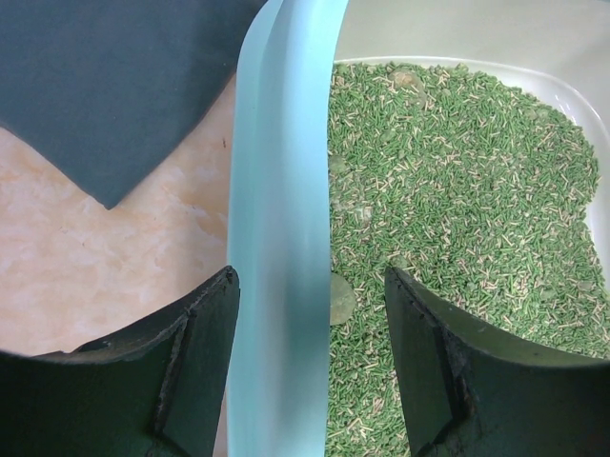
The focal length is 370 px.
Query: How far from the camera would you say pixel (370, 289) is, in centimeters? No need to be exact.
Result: 28 centimeters
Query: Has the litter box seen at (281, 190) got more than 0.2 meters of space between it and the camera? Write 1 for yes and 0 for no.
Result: 0
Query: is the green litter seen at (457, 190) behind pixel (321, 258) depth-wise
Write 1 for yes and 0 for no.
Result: 1
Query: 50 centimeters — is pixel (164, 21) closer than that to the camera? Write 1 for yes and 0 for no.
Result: 1
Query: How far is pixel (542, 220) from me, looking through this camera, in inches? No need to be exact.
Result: 12 inches
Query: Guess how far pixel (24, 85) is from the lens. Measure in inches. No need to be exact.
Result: 10 inches
